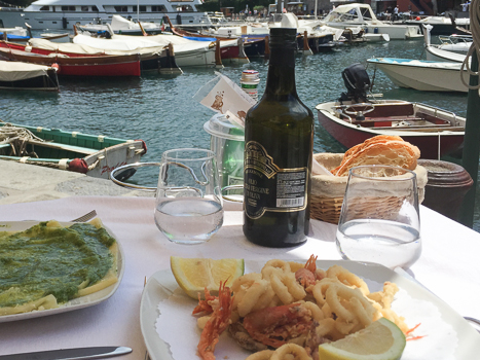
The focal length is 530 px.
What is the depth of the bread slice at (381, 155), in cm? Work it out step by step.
Endpoints: (331, 171), (417, 163)
True size ≈ 21.4 cm
Apparent size = √((417 − 331)² + (171 − 163)²) = 86 px
Depth = focal length × true size ÷ apparent size = 530 × 21.4 ÷ 86 = 131.9 cm
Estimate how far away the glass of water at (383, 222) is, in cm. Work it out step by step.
Endpoints: (388, 165), (388, 267)
True size ≈ 18.5 cm
Apparent size = 267 − 165 = 102 px
Depth = focal length × true size ÷ apparent size = 530 × 18.5 ÷ 102 = 96.1 cm
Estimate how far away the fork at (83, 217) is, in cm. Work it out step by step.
Endpoints: (72, 222), (95, 210)
True size ≈ 6.4 cm
Apparent size = √((95 − 72)² + (222 − 210)²) = 26 px
Depth = focal length × true size ÷ apparent size = 530 × 6.4 ÷ 26 = 130.5 cm
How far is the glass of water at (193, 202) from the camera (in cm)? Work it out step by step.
Endpoints: (189, 148), (189, 243)
True size ≈ 19.9 cm
Apparent size = 243 − 148 = 95 px
Depth = focal length × true size ÷ apparent size = 530 × 19.9 ÷ 95 = 111.0 cm
